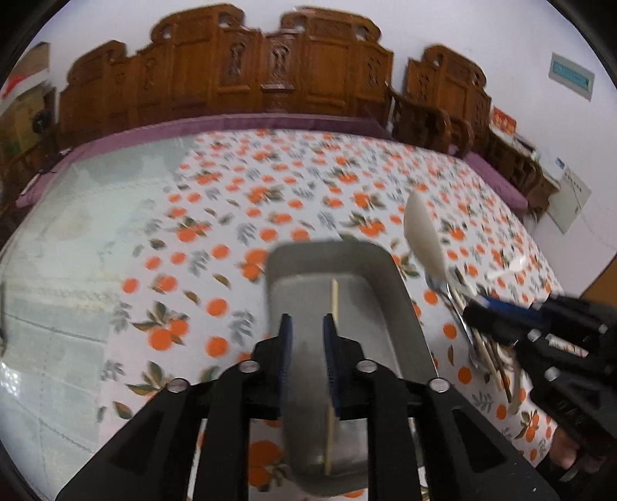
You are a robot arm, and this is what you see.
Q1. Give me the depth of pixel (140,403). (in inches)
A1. 5.8

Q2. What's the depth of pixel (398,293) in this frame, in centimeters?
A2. 21.0

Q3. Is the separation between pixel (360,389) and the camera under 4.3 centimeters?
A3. Nope

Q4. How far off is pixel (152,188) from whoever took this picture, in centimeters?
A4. 34.7

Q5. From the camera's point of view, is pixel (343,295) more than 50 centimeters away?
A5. Nope

